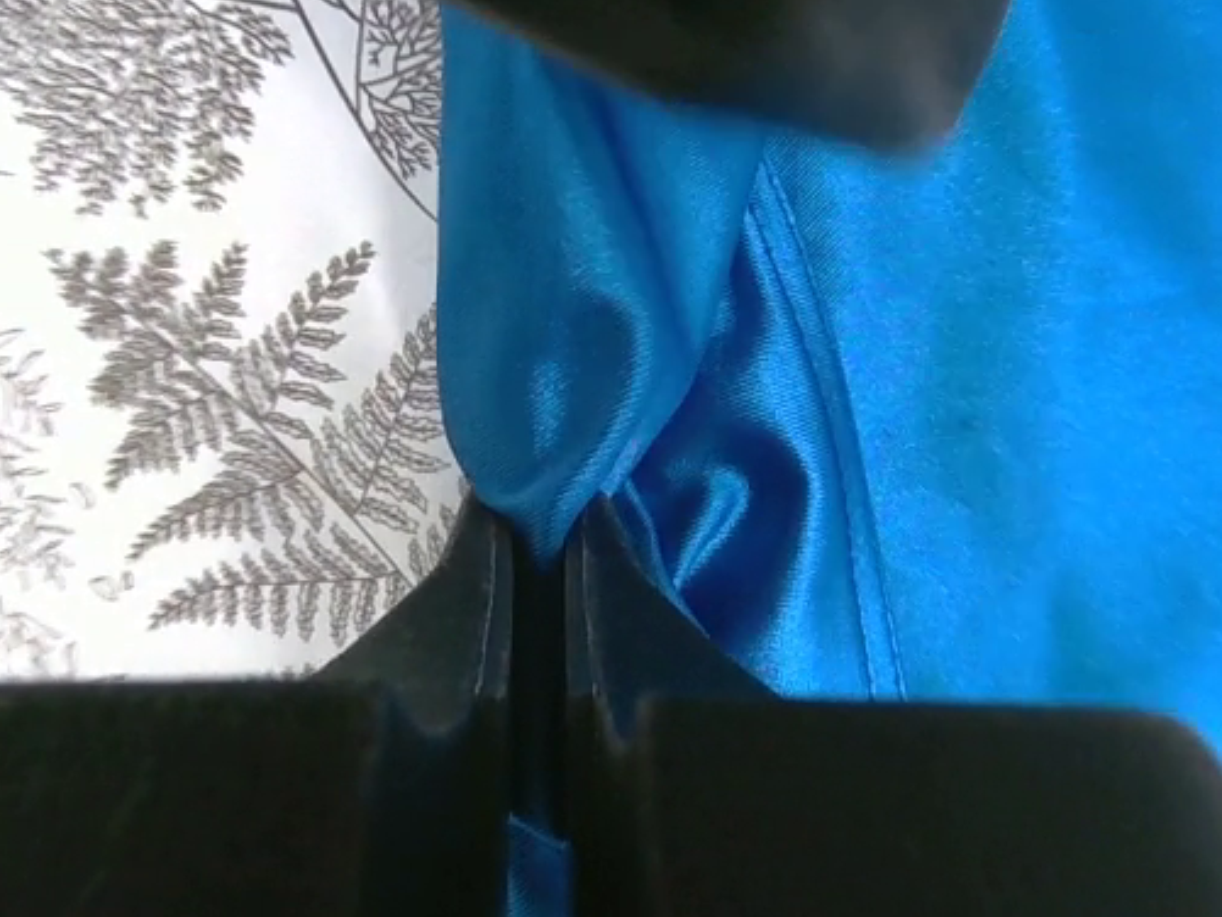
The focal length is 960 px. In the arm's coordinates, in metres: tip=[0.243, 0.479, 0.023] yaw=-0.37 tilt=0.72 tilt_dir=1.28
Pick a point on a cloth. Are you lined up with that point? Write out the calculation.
Cloth: at (969, 423)
Going straight down, the gripper lands at: (549, 501)
Offset right in the picture ≈ 0.066 m
Offset up in the picture ≈ 0.014 m
Picture right, in the arm's axes = (cos(yaw), sin(yaw)) = (cos(-0.37), sin(-0.37)) = (0.932, -0.362)
Picture up, in the arm's axes = (-sin(yaw), cos(yaw)) = (0.362, 0.932)
Move = offset right × picture right + offset up × picture up = 0.066 × (0.932, -0.362) + 0.014 × (0.362, 0.932) = (0.067, -0.011) m
Goal = tip + move = (0.243, 0.479) + (0.067, -0.011) = (0.310, 0.468) m
Length of the move = √(0.067² + (-0.011)²) = 0.068 m
Lined up (within 0.02 m)? 0.068 ≥ 0.02, so no
